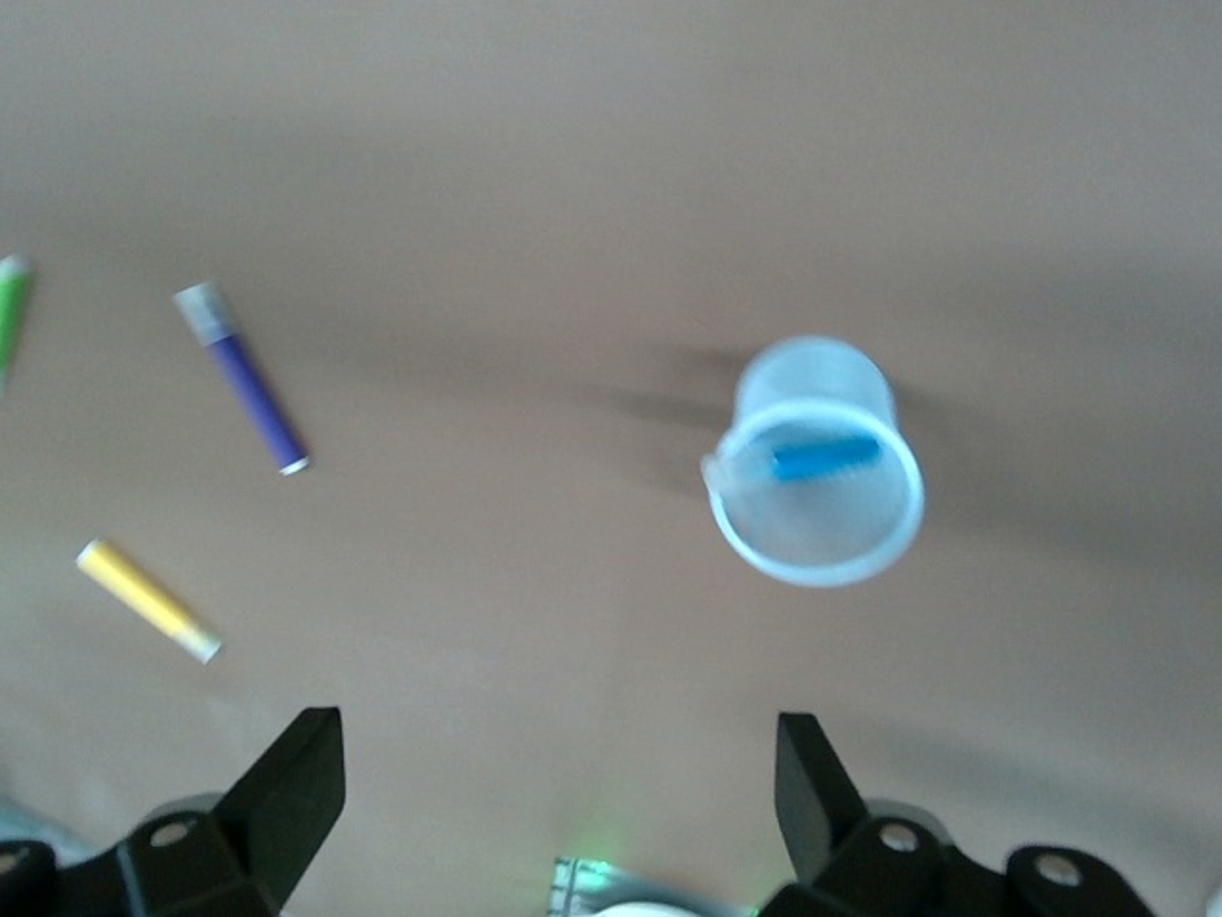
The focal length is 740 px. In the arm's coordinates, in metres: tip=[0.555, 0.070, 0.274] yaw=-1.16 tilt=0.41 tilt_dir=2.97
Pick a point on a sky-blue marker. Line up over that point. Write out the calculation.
Sky-blue marker: pixel (823, 459)
Where the gripper would land: (704, 354)
Offset right in the image ≈ 0.068 m
Offset up in the image ≈ -0.049 m
Image right, in the arm's axes = (cos(yaw), sin(yaw)) = (cos(-1.16), sin(-1.16)) = (0.399, -0.917)
Image up, in the arm's axes = (-sin(yaw), cos(yaw)) = (0.917, 0.399)
Move = offset right × image right + offset up × image up = 0.068 × (0.399, -0.917) + (-0.049) × (0.917, 0.399) = (-0.018, -0.082) m
Target = tip + move = (0.555, 0.070) + (-0.018, -0.082) = (0.537, -0.012) m
Distance to move = √((-0.018)² + (-0.082)²) = 0.084 m
Lined up before moving (within 0.02 m)? 0.084 ≥ 0.02, so no
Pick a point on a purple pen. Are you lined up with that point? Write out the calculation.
Purple pen: pixel (241, 377)
Where the gripper would land: (704, 354)
Offset right in the image ≈ -0.297 m
Offset up in the image ≈ -0.031 m
Image right, in the arm's axes = (cos(yaw), sin(yaw)) = (cos(-1.16), sin(-1.16)) = (0.399, -0.917)
Image up, in the arm's axes = (-sin(yaw), cos(yaw)) = (0.917, 0.399)
Move = offset right × image right + offset up × image up = -0.297 × (0.399, -0.917) + (-0.031) × (0.917, 0.399) = (-0.147, 0.260) m
Target = tip + move = (0.555, 0.070) + (-0.147, 0.260) = (0.408, 0.330) m
Distance to move = √((-0.147)² + 0.260²) = 0.299 m
Lined up (within 0.02 m)? 0.299 ≥ 0.02, so no
